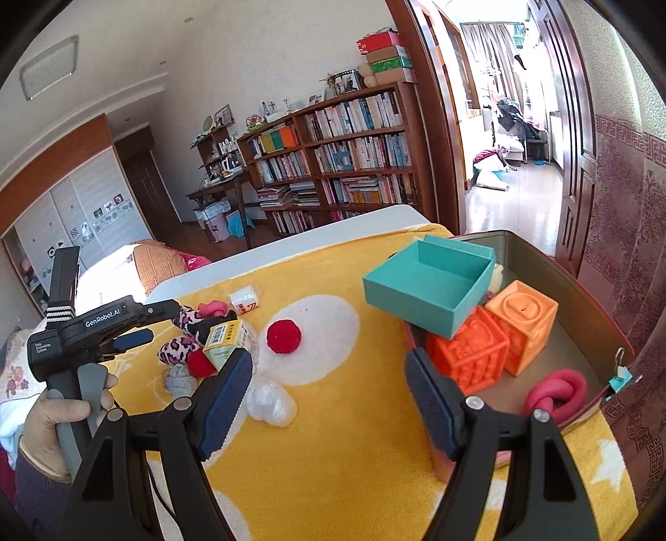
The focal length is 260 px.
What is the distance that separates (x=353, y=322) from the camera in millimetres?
305

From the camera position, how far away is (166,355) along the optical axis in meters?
0.277

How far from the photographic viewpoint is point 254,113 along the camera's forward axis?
191.3cm

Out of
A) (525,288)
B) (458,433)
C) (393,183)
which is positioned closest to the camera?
(458,433)

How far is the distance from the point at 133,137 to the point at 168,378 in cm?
522.6

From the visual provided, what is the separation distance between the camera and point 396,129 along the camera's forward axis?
3.970 ft

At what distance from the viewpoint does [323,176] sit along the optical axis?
175.1 cm

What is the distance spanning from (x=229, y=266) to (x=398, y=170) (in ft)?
3.947

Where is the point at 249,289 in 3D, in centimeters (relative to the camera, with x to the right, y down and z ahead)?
(-12.0, 0.7, 38.3)

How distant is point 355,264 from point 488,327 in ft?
0.875

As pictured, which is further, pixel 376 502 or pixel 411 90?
pixel 411 90

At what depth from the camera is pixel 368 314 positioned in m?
0.308

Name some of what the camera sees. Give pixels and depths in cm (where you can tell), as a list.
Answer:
- teal box (433, 287): 22.0 cm
- red tin container (537, 258): 22.0 cm
- pink knotted tube (558, 395)

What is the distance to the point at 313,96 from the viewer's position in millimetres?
1472

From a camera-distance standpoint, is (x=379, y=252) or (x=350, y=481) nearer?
(x=350, y=481)

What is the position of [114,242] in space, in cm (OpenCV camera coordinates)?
(-319.5, -63.3, 281.1)

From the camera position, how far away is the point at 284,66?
4.734 ft
